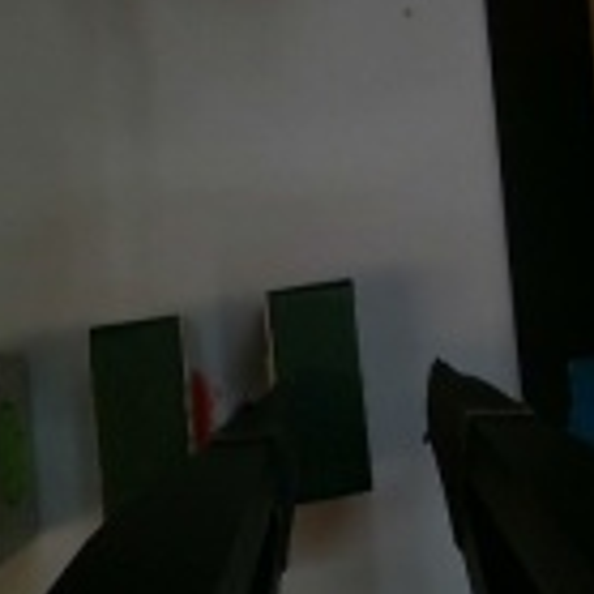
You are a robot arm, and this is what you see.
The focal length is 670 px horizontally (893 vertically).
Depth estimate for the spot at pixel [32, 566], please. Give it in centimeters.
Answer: 17.1 cm
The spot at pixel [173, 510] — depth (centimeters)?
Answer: 9.1 cm
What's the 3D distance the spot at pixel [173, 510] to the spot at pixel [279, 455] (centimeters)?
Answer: 3.4 cm
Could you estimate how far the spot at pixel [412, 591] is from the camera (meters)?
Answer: 0.174 m
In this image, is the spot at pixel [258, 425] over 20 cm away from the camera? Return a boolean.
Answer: false
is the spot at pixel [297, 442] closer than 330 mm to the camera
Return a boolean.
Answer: true
